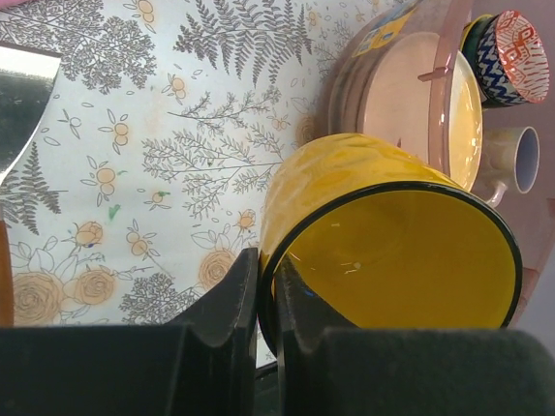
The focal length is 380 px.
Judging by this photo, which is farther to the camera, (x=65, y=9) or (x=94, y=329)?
(x=65, y=9)

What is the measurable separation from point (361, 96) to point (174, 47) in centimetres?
16.8

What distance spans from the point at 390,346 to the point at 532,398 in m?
0.011

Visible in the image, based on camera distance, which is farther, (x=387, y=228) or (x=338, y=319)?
(x=387, y=228)

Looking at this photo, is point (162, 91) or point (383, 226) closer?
point (383, 226)

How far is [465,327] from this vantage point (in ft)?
0.473

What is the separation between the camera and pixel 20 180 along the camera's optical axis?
0.793ft

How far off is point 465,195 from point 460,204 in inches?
0.86

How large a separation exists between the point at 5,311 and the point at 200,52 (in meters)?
0.237

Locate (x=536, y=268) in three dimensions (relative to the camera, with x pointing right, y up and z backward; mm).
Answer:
(294, -69, -431)

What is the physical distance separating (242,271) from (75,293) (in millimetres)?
205

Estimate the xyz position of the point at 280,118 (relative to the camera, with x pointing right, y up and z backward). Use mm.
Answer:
(3, 88, -378)

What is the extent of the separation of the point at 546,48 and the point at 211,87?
0.457 m

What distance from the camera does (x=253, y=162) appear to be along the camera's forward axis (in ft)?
1.182

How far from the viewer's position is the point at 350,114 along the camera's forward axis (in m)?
0.358

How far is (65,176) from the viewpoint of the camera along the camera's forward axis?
25.8cm

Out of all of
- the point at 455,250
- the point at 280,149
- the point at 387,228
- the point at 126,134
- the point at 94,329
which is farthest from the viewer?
the point at 280,149

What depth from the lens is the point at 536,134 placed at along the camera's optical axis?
0.494m

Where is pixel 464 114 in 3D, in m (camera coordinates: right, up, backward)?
(0.215, 0.108, -0.441)

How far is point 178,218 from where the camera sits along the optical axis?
31.5 centimetres

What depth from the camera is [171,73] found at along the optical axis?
0.303m

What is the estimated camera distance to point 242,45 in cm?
34.4

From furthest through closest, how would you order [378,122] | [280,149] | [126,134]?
[280,149] > [378,122] > [126,134]
